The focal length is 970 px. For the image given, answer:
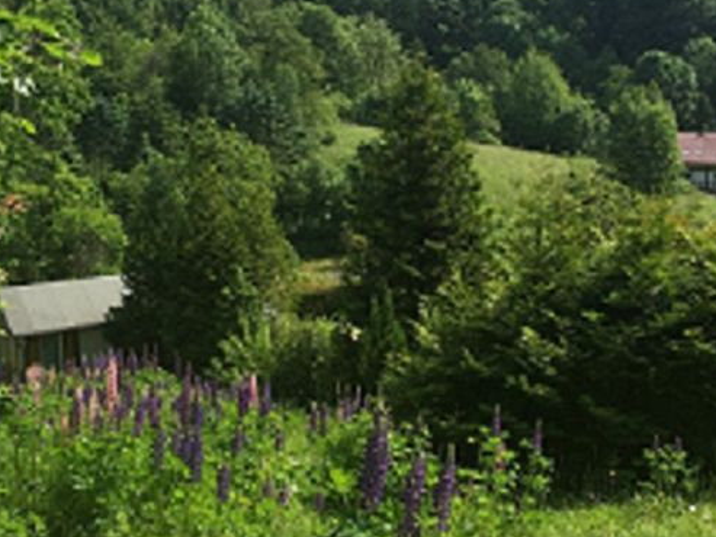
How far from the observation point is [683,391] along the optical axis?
9389 mm

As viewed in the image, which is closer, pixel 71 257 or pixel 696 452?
pixel 696 452

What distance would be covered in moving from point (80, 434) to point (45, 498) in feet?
3.11

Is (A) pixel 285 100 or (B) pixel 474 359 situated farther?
(A) pixel 285 100

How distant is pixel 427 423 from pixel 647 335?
93.2 inches

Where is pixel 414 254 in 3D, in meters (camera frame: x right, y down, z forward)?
(1.03, -0.26, 17.59)

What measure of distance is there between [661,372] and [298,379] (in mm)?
7712

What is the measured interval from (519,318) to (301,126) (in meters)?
56.6

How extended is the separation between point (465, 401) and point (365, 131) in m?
63.5

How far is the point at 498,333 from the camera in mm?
10010

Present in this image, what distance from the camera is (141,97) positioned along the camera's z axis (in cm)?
6728

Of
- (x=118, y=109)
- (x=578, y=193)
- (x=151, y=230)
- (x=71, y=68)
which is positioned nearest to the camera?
(x=71, y=68)

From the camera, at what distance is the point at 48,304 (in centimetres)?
3764

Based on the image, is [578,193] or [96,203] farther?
[96,203]

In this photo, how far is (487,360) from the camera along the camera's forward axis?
32.9ft

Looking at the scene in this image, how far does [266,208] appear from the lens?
2848 centimetres

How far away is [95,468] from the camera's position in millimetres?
6889

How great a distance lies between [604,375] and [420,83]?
29.2ft

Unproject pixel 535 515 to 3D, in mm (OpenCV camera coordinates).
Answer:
(1239, 1715, 6943)

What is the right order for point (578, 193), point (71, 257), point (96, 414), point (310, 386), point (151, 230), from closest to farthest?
point (96, 414)
point (310, 386)
point (578, 193)
point (151, 230)
point (71, 257)

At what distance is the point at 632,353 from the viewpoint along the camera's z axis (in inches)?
371

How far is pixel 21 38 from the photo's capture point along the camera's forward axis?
265cm

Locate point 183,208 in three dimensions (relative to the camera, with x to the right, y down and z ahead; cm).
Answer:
(-469, -165, 2636)
